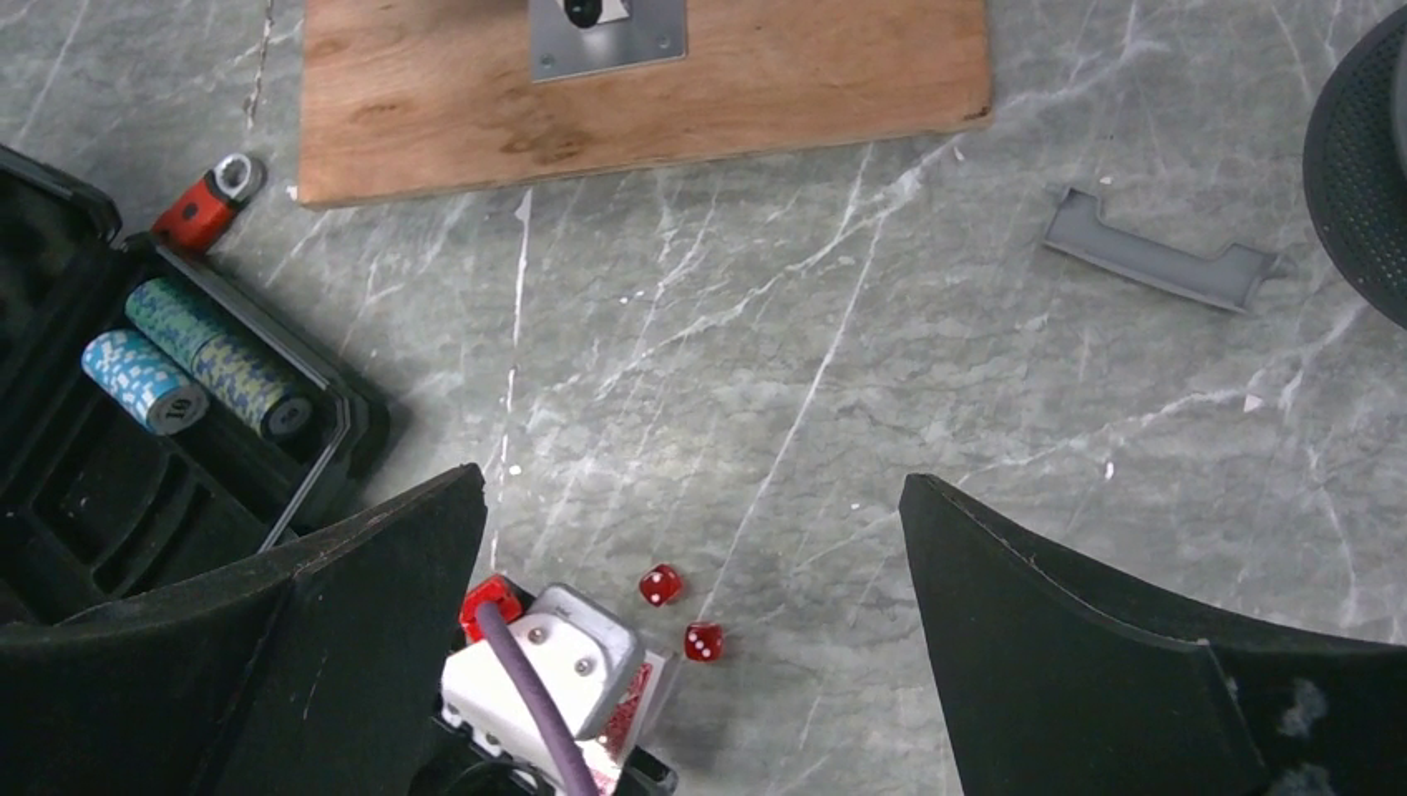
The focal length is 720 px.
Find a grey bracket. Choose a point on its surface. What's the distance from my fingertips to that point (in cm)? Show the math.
Where the fingertips would meet: at (688, 485), depth ≈ 14.9 cm
Grey bracket: at (1218, 282), depth ≈ 35.8 cm
Forward = object depth - fingertip depth = 35.8 - 14.9 = 20.9 cm
Right of the fingertips ≈ 25.8 cm
Down from the fingertips ≈ -7.5 cm
Distance = √(forward² + right² + down²) = √(20.9² + 25.8² + (-7.5)²) = 34.0 cm
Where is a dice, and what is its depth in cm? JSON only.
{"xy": [701, 634], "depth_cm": 38.6}
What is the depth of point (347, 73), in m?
0.479
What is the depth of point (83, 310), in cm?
45.8
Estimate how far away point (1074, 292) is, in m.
0.378
